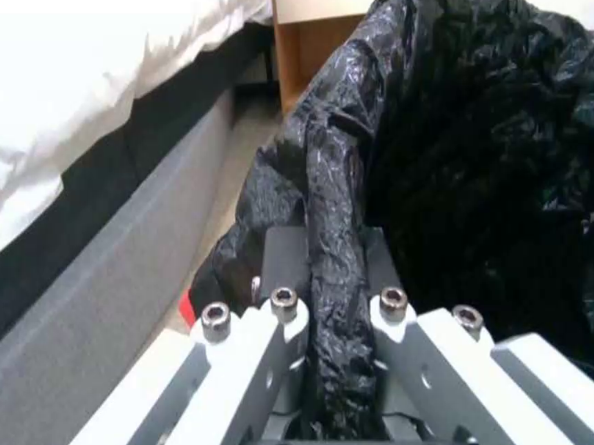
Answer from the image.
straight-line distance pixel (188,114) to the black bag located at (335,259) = 0.73 m
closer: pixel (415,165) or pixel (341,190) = Pixel (341,190)
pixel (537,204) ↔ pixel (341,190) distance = 0.14 m
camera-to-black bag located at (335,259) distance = 0.10 m
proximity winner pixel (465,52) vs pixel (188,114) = Pixel (465,52)
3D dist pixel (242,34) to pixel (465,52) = 0.99 m
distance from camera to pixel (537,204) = 0.18 m
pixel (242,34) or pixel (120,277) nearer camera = Pixel (120,277)
